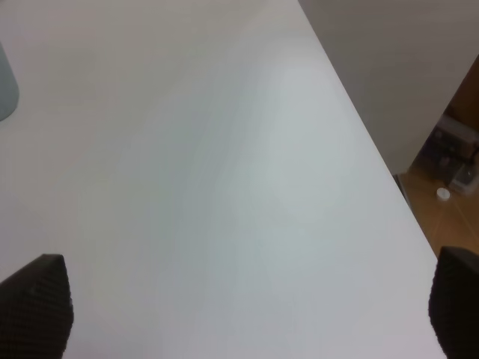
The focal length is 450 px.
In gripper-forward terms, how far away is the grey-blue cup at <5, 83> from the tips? 351 mm.
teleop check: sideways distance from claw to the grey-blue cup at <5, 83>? Left 218 mm.
